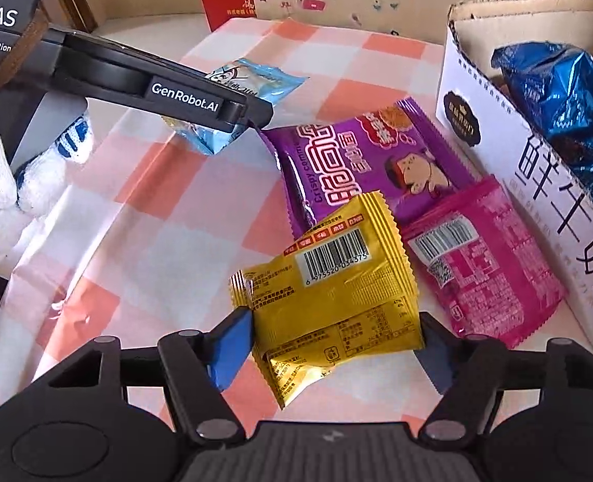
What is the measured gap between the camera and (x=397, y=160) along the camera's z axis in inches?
7.86

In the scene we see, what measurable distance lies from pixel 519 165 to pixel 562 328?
0.089 meters

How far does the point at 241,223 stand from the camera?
0.740ft

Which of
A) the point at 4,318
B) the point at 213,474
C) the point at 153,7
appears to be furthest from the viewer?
the point at 153,7

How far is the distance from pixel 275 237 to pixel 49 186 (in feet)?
0.410

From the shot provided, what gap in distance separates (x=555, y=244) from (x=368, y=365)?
0.371 ft

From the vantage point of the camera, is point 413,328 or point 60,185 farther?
point 60,185

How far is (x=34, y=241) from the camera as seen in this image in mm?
247

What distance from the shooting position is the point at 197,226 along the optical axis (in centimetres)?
22.9

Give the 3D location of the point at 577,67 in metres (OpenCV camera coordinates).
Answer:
(0.126, -0.078, 0.128)

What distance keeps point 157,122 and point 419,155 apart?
0.668 feet

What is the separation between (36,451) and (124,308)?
0.173 metres

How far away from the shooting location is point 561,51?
0.140 m

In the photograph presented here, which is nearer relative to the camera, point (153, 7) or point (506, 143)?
point (506, 143)

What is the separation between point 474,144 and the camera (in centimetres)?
21.2

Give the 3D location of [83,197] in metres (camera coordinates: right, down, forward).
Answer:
(-0.160, -0.031, 0.258)

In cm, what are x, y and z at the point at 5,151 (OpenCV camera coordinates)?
(-13.4, -3.8, 13.6)

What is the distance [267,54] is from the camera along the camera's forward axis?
1.058ft

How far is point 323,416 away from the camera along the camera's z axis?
165mm

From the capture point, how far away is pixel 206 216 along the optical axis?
0.232 metres

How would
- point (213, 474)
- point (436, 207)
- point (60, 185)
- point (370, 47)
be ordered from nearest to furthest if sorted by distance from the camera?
point (213, 474) < point (60, 185) < point (436, 207) < point (370, 47)

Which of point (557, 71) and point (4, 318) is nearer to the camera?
point (557, 71)

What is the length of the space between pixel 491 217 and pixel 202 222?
0.164 meters
